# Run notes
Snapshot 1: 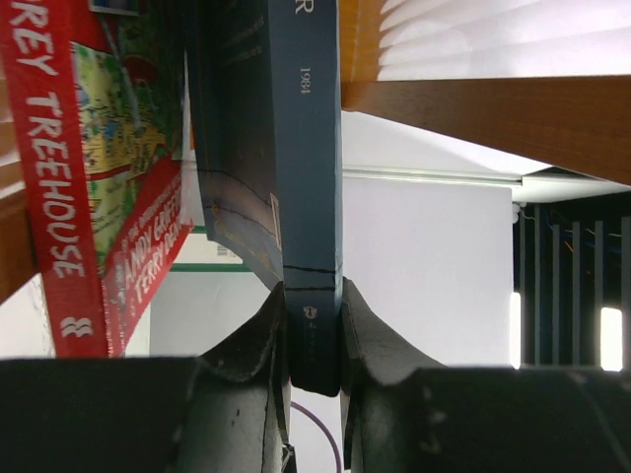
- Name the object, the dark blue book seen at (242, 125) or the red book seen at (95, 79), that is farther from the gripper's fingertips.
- The red book
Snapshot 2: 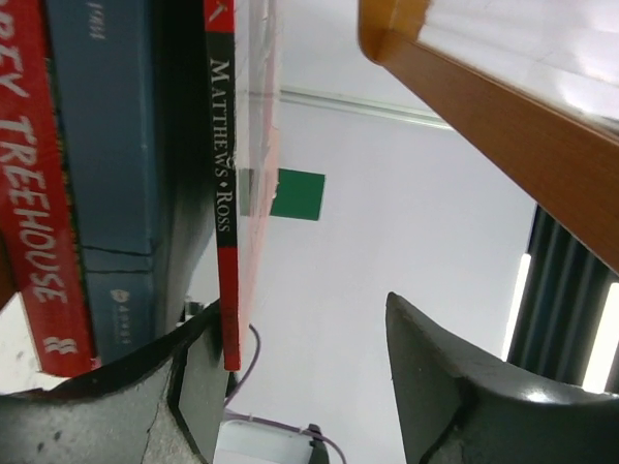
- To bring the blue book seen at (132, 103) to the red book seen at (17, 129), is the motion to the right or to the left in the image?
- Left
